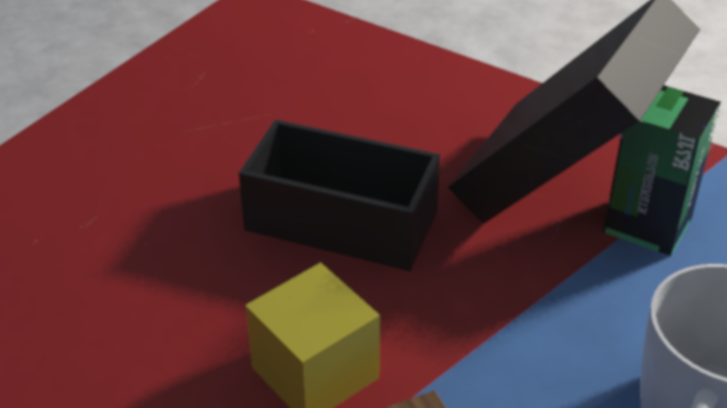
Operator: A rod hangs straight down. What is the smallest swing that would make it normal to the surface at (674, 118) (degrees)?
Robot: 0
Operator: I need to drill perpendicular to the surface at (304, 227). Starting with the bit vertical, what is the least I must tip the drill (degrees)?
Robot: 90
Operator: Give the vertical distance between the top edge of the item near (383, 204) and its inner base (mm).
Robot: 50
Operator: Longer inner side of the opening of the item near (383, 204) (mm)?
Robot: 116
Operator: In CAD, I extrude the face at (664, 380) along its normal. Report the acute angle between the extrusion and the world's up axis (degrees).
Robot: 87
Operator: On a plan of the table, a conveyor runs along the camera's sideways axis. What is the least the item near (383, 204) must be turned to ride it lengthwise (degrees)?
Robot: 19
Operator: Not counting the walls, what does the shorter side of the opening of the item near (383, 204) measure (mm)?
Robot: 56
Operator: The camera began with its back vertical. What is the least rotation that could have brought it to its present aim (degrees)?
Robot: 41
